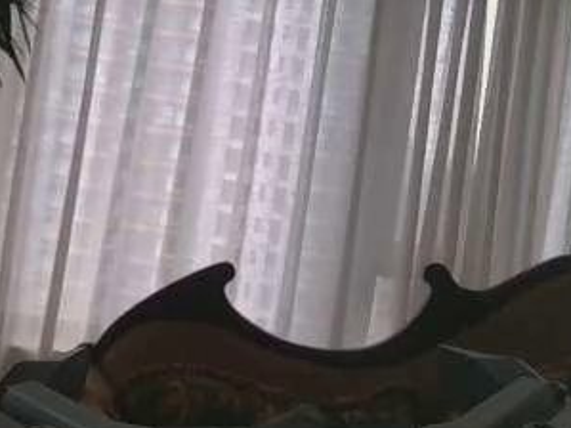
In camera coordinates, the spot at pixel (295, 228) has a depth of two hundred fifty-four centimetres.
In this image, the depth of the spot at pixel (442, 218) is roughly two hundred sixty centimetres.
The depth of the spot at pixel (325, 253) is two hundred fifty-five centimetres.
The z-distance from the camera to the spot at pixel (549, 174) is two hundred sixty-six centimetres.
The direct distance between the spot at pixel (549, 174) and the spot at pixel (12, 232) works out to one hundred eighty-three centimetres.
The estimated distance from the spot at pixel (325, 253) to the spot at pixel (295, 228) is thirteen centimetres.
The spot at pixel (514, 209) has a depth from the camera of two hundred sixty-four centimetres.
By my estimate, the spot at pixel (411, 85) is two hundred fifty-nine centimetres from the camera.
